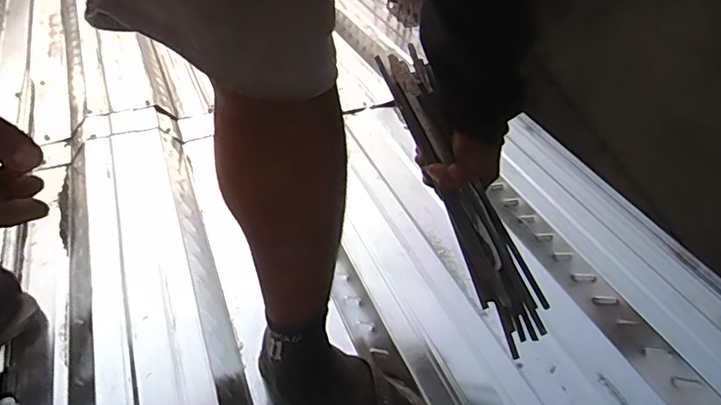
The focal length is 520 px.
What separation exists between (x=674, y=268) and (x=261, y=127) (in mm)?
696

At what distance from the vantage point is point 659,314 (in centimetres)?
70.4

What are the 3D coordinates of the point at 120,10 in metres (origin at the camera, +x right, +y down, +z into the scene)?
(-0.186, -0.149, 0.399)

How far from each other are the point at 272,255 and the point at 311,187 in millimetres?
80

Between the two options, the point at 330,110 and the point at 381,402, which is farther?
the point at 381,402

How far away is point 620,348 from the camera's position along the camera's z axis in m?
0.707

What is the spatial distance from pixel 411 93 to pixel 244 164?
8.41 inches

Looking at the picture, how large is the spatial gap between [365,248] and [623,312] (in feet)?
1.208

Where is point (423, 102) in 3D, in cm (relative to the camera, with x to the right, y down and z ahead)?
(6.8, -10.9, 55.5)

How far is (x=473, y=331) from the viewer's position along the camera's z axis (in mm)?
675

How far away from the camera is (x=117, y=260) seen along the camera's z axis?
2.387ft

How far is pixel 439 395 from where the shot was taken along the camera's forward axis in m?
0.608

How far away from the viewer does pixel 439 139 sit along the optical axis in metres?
0.549

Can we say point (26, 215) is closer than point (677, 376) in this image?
Yes

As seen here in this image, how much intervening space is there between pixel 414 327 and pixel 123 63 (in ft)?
2.898

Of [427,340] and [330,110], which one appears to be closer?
[330,110]

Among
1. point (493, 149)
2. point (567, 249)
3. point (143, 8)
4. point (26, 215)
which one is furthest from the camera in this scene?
point (567, 249)

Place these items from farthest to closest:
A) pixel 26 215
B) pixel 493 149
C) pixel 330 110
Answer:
pixel 493 149 → pixel 330 110 → pixel 26 215

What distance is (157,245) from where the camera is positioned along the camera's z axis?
2.467ft

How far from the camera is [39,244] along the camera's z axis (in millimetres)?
799

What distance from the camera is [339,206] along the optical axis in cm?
49.6

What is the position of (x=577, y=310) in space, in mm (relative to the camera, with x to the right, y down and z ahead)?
(316, 156, 754)

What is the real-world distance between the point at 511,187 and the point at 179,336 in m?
0.575
